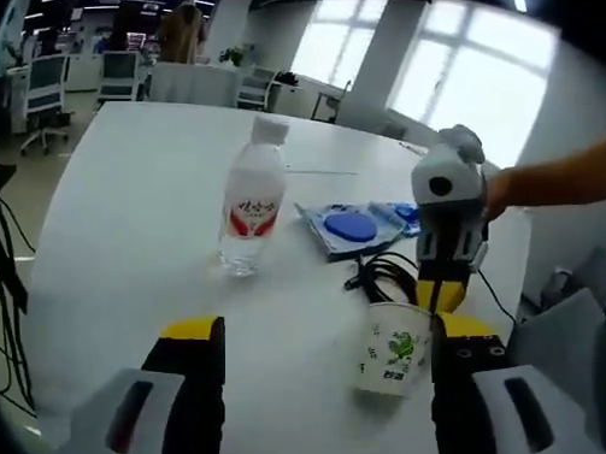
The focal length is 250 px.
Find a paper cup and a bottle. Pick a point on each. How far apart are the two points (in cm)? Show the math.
Paper cup: at (398, 332), depth ~ 18.8 cm
Bottle: at (256, 186), depth ~ 21.9 cm
Gap across the image ~ 17.4 cm
Depth gap = 21.9 - 18.8 = 3.1 cm
Straight-line distance = sqrt(gap across the image**2 + depth gap**2) = sqrt(17.4**2 + 3.1**2) = 17.7 cm
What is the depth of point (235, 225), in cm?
23.4
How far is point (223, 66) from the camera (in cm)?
288.4
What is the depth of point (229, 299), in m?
0.241
